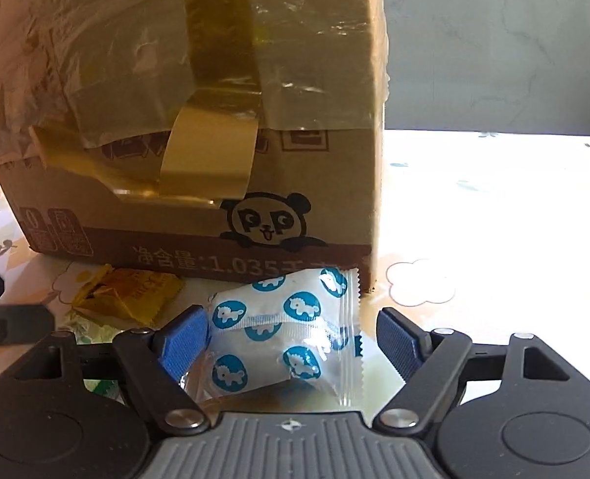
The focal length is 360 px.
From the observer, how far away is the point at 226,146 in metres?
0.118

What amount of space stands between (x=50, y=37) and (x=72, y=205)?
114 mm

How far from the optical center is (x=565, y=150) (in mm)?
318

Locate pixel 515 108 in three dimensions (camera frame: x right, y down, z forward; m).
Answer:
(0.908, -0.530, 1.241)

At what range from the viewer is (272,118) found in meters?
0.148

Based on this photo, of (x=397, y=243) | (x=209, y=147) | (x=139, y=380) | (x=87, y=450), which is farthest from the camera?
(x=397, y=243)

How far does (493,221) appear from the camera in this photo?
0.769 feet

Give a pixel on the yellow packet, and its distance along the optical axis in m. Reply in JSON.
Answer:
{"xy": [132, 295], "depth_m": 0.202}

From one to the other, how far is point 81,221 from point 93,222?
0.50 inches

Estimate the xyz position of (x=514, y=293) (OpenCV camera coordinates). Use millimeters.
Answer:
(124, 32, 180)

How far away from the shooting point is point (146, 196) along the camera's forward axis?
4.92 inches

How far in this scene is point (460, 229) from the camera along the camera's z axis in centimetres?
23.2

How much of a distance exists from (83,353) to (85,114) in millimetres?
137

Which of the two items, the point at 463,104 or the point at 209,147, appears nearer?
the point at 209,147

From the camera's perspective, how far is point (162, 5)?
0.404 feet

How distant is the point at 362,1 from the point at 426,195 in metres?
0.185

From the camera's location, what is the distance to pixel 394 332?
114 millimetres

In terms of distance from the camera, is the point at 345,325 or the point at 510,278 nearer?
the point at 345,325
